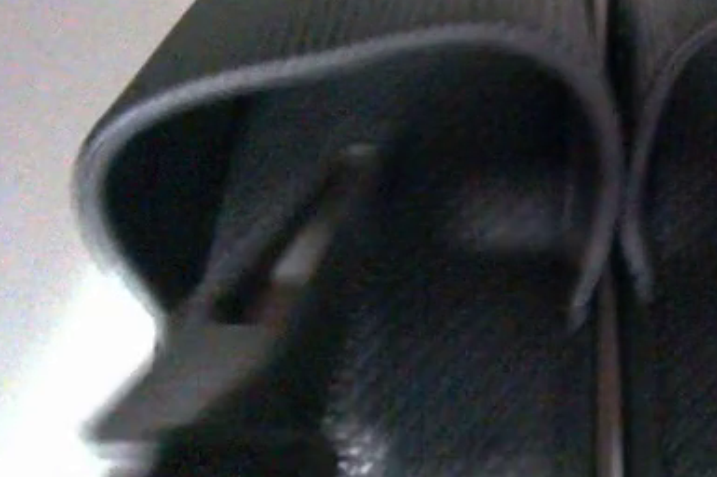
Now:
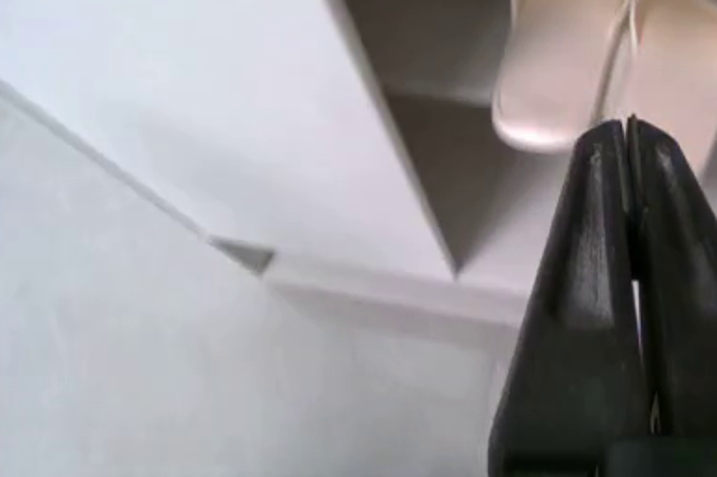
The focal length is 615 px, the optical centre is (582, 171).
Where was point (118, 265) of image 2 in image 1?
out of view
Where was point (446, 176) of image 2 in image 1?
out of view
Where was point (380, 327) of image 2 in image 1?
out of view
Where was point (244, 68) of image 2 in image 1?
out of view
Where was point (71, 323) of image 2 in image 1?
out of view
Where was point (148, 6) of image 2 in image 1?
out of view
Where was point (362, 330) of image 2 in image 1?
out of view
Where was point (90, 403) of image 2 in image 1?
out of view
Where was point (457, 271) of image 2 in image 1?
out of view
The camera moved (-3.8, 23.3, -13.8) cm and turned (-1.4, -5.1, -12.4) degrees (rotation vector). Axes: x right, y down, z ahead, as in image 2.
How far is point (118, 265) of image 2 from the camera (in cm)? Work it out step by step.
Match in image 1: out of view, so can't triangulate
Estimated depth ≈ 77.6 cm
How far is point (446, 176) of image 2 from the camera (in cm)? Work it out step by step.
Match in image 1: out of view, so can't triangulate
Estimated depth ≈ 65.8 cm
